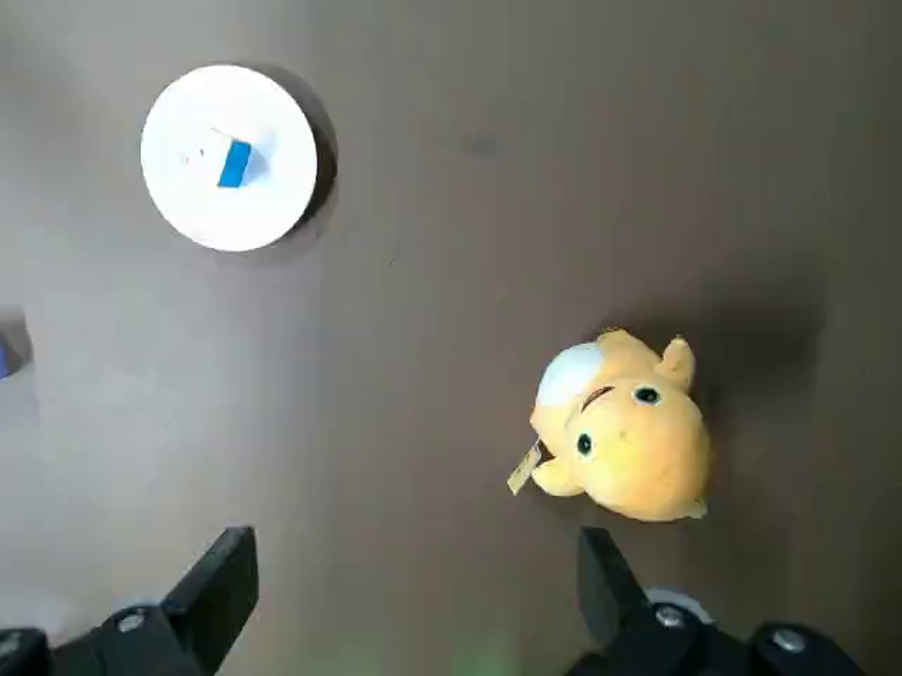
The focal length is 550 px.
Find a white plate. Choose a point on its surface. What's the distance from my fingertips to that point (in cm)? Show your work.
Where the fingertips would meet: pixel (422, 531), depth: about 15.6 cm
White plate: pixel (236, 102), depth: about 55.7 cm
Ahead = object depth - fingertip depth = 55.7 - 15.6 = 40.1 cm
Right of the fingertips: about -21.4 cm
Down from the fingertips: about -30.0 cm
Distance = sqrt(ahead^2 + right^2 + down^2) = sqrt(40.1^2 + (-21.4)^2 + (-30.0)^2) = 54.5 cm
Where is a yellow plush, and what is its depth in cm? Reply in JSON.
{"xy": [618, 421], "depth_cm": 40.3}
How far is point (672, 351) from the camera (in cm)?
50.6
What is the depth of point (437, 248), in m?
0.590
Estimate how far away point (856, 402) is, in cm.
60.7
